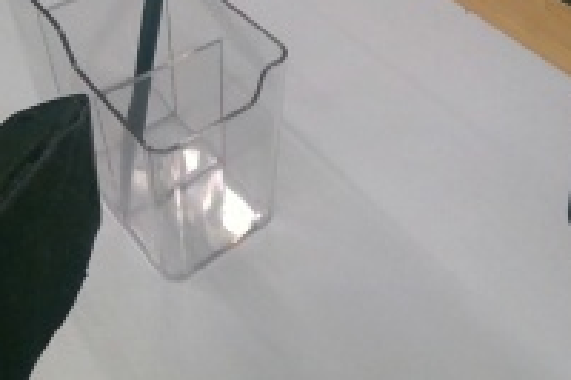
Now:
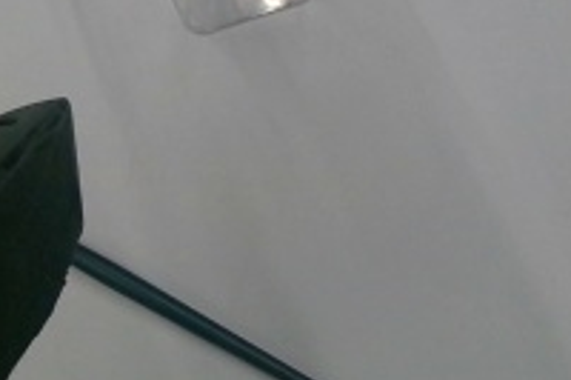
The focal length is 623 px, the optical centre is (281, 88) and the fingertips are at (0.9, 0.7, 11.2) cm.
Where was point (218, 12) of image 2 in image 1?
[191, 256]
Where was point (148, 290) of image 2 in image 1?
out of view
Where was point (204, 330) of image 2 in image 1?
out of view
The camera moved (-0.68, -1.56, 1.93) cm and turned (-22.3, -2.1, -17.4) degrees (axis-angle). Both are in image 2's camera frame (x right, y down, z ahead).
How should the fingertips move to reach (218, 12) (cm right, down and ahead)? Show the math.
In image 1: (191, 256)
Lens distortion: small
Corrected for the turn = (191, 256) rotated by (22.3, 2.1, 17.4) degrees = (207, -18)
Shift in y = -18 - 12 = -30 px
Pixels from centre = -18 - 88 = -106 px
Depth = (focal length · move down - pixels from centre · move ahead) / shift = (623 · (-1.56) - (-106) · 1.93) / (-30) = (-971.88 - (-204.58)) / (-30) = -767.3 / (-30) = 25.6 cm
Right of the camera = (x - centre x) · depth / focal length = (218 - 281) · 25.6 / 623 = -2.6 cm
Down from the camera = (y - centre y) · depth / focal length = (12 - 88) · 25.6 / 623 = -3.1 cm
From the fingertips = (right, down, depth) - fingertips = (-2.6, -3.1, 25.6) - (0.9, 0.7, 11.2) = (-3.5, -3.8, 14.4) cm
Would the fingertips close on that exact spot? no
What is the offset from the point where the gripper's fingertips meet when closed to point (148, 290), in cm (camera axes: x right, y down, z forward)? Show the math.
In image 1: out of view, so can't triangulate
Depth ≈ 21.5 cm
Right of the camera = (x - centre x) · depth / focal length = (148 - 281) · 21.5 / 623 = -4.6 cm
Down from the camera = (y - centre y) · depth / focal length = (290 - 88) · 21.5 / 623 = 7.0 cm
From the fingertips = (right, down, depth) - fingertips = (-4.6, 7.0, 21.5) - (0.9, 0.7, 11.2) = (-5.5, 6.3, 10.3) cm
Would the fingertips close on that exact spot? no
